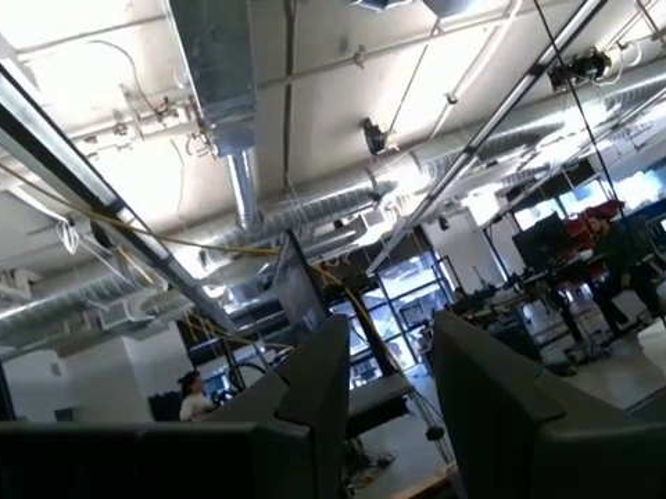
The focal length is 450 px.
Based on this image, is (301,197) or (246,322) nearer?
(301,197)

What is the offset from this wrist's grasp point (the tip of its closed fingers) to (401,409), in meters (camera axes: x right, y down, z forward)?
(0.164, 0.398, 1.051)

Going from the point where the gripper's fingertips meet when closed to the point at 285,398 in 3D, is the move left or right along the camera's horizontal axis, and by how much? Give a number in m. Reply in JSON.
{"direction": "left", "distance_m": 0.022}

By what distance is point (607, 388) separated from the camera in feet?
10.482

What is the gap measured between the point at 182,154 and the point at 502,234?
137.18 inches

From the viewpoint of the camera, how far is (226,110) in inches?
105.27

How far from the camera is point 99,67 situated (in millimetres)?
2485

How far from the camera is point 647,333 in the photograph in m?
2.019

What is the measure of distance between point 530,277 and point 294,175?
8.472ft

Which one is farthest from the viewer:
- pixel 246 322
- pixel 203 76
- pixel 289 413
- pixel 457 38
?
pixel 246 322

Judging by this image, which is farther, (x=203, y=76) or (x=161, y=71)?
(x=161, y=71)

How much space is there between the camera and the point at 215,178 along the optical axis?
3.798 meters

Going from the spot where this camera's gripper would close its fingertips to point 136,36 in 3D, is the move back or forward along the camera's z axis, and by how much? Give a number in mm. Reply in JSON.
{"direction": "forward", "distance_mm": 2296}

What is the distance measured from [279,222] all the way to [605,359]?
10.796 ft

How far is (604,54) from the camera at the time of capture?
419.3 cm

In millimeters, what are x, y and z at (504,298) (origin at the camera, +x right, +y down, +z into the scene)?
(1833, 526, 4715)

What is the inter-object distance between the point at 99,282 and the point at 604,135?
558.9 centimetres

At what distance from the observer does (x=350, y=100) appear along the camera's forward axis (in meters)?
3.649

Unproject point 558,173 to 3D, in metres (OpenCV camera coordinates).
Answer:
(2.607, -0.874, 5.063)

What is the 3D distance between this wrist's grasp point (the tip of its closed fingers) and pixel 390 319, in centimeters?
511.4

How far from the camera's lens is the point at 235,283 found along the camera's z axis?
4.931 meters

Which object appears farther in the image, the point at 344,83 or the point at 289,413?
the point at 344,83

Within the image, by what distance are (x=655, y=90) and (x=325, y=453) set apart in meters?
5.998

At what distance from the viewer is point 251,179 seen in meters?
3.645

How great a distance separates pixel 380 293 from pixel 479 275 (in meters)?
1.134

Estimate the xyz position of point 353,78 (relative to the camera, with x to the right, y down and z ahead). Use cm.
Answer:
(15.4, -129.4, 338.9)

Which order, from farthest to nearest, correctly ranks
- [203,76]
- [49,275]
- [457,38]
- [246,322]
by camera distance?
[246,322] → [49,275] → [457,38] → [203,76]
